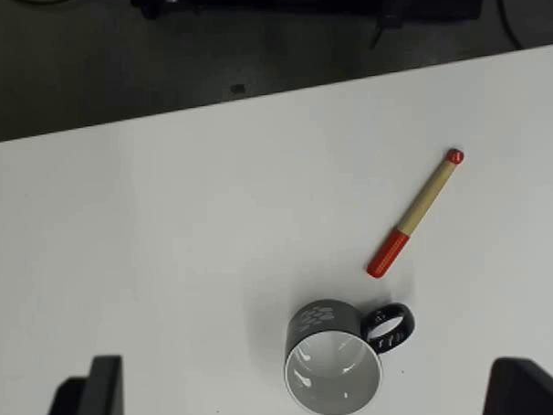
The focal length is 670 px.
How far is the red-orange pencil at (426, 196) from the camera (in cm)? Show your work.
Physical size ≈ 13.9 cm
Edges: (371, 276), (459, 150)
Size in the image = sqrt((459 - 371)^2 + (276 - 150)^2) = 154 px
Distance = focal length * physical size / size in the image = 670 * 13.9 / 154 = 60.5 cm
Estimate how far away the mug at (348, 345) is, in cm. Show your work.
Physical size ≈ 10.8 cm
Edges: (345, 414), (350, 305)
Size in the image = sqrt((350 - 345)^2 + (414 - 305)^2) = 109 px
Distance = focal length * physical size / size in the image = 670 * 10.8 / 109 = 66.4 cm
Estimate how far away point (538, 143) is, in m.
0.61
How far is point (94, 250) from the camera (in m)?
0.72
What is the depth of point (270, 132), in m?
0.65
